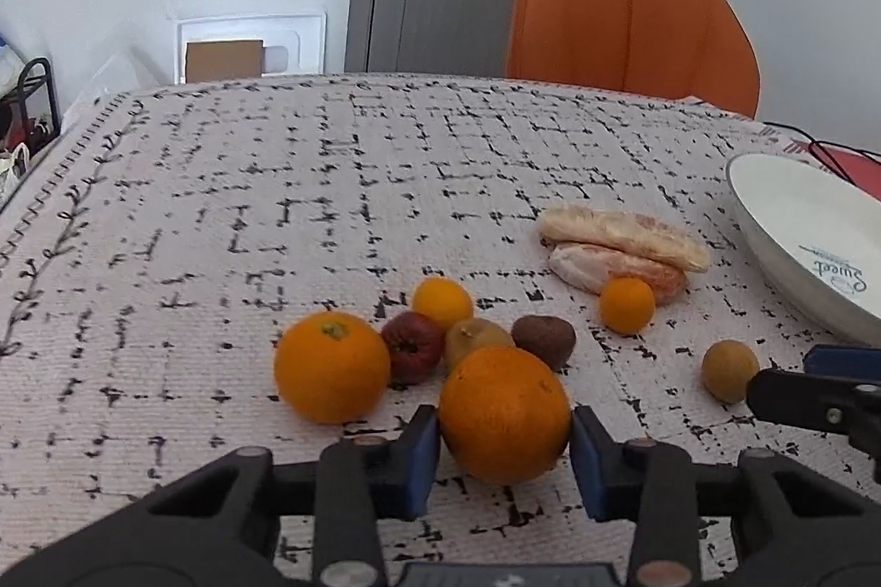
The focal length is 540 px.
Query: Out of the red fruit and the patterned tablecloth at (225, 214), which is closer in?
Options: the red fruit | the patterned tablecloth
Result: the red fruit
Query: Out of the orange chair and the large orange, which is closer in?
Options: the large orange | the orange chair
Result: the large orange
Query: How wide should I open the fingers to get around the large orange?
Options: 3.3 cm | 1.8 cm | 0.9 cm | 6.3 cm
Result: 3.3 cm
